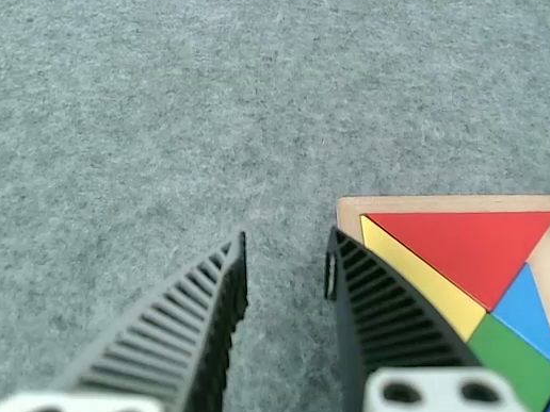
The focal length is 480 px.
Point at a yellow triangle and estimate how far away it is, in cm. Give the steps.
Pixel: (459, 310)
Endpoints: (361, 216), (476, 326)
Span in pixels = sqrt((476 - 361)^2 + (326 - 216)^2) = 159 px
True span: about 6.8 cm
Distance = focal length * true span / span in pixels = 480 * 6.8 / 159 = 20.5 cm
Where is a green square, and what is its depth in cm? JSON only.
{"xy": [500, 349], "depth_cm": 19.7}
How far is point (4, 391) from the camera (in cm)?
18.5
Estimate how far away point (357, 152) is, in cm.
26.4
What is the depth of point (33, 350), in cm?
19.4
